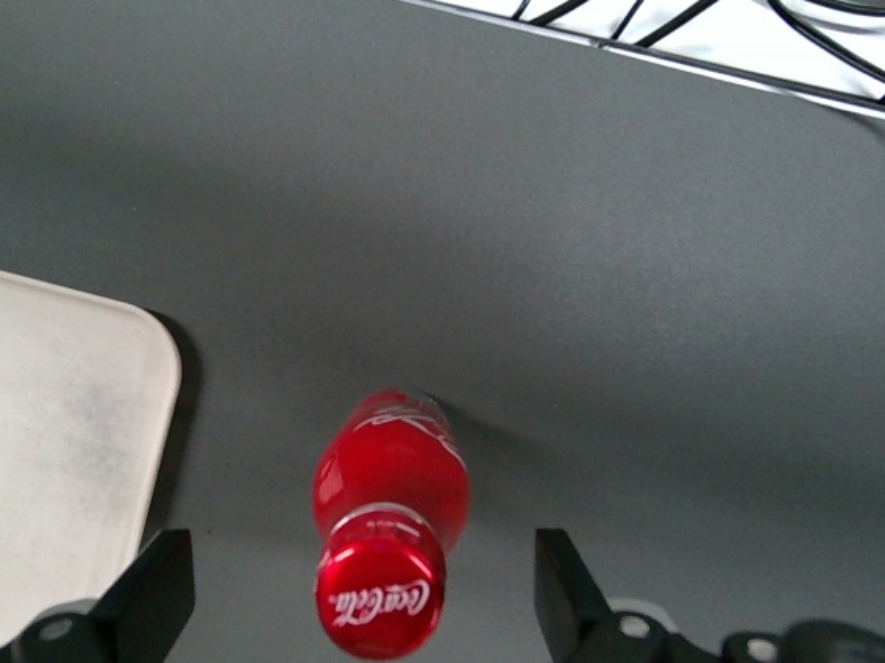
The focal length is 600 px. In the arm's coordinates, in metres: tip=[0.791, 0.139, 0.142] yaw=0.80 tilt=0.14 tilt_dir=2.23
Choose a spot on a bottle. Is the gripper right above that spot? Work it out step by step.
Bottle: pixel (392, 484)
Spot straight below the gripper: (356, 542)
Error right in the image ≈ 0.010 m
Error up in the image ≈ 0.013 m
Image right, in the arm's axes = (cos(yaw), sin(yaw)) = (cos(0.80), sin(0.80)) = (0.697, 0.717)
Image up, in the arm's axes = (-sin(yaw), cos(yaw)) = (-0.717, 0.697)
Move = error right · image right + error up · image up = 0.010 · (0.697, 0.717) + 0.013 · (-0.717, 0.697) = (-0.002, 0.016) m
New position = tip + move = (0.791, 0.139) + (-0.002, 0.016) = (0.789, 0.155) m
Length of the move = √((-0.002)² + 0.016²) = 0.016 m
Lined up (within 0.02 m)? 0.016 < 0.02, so yes
